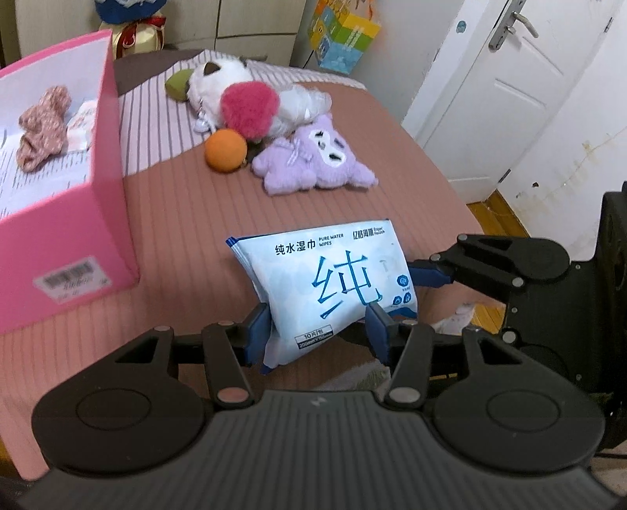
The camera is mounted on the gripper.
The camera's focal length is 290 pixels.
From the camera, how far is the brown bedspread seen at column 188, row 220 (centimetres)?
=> 23.3 centimetres
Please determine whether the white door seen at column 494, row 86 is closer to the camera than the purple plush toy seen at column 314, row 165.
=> no
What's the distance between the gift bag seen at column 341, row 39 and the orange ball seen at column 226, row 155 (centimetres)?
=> 63.5 centimetres
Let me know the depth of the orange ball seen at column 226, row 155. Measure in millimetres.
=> 253 millimetres
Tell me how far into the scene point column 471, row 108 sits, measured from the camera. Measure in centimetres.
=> 76.2 centimetres
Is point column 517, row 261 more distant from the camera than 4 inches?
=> yes
